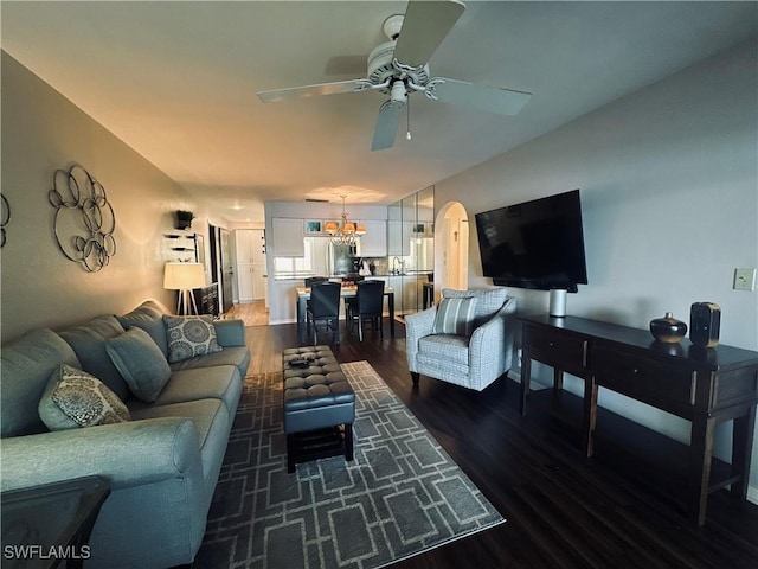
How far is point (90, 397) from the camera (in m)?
1.31
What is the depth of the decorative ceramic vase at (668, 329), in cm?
173.1
